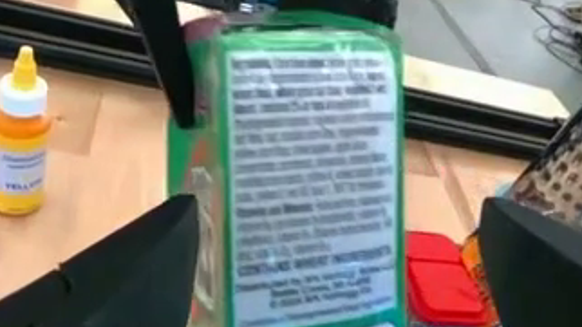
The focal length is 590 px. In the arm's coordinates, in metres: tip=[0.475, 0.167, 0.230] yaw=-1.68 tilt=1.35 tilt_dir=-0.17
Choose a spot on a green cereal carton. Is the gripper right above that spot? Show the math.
Green cereal carton: at (286, 159)
Going straight down, the gripper lands at: (314, 292)
Error right in the image: about -0.012 m
Error up in the image: about 0.013 m
Image right, in the arm's axes = (cos(yaw), sin(yaw)) = (cos(-1.68), sin(-1.68)) = (-0.109, -0.994)
Image up, in the arm's axes = (-sin(yaw), cos(yaw)) = (0.994, -0.109)
Move = error right * image right + error up * image up = -0.012 * (-0.109, -0.994) + 0.013 * (0.994, -0.109) = (0.014, 0.011) m
Goal = tip + move = (0.475, 0.167) + (0.014, 0.011) = (0.489, 0.178) m
Length of the move = sqrt(0.014^2 + 0.011^2) = 0.018 m
Lined up (within 0.02 m)? 0.018 < 0.02, so yes
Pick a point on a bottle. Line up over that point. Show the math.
Bottle: at (22, 125)
Going straight down, the gripper lands at: (314, 292)
Error right in the image: about -0.131 m
Error up in the image: about 0.207 m
Image right, in the arm's axes = (cos(yaw), sin(yaw)) = (cos(-1.68), sin(-1.68)) = (-0.109, -0.994)
Image up, in the arm's axes = (-sin(yaw), cos(yaw)) = (0.994, -0.109)
Move = error right * image right + error up * image up = -0.131 * (-0.109, -0.994) + 0.207 * (0.994, -0.109) = (0.220, 0.108) m
Goal = tip + move = (0.475, 0.167) + (0.220, 0.108) = (0.695, 0.275) m
Length of the move = sqrt(0.220^2 + 0.108^2) = 0.245 m
Lined up already (within 0.02 m)? 0.245 >= 0.02, so no
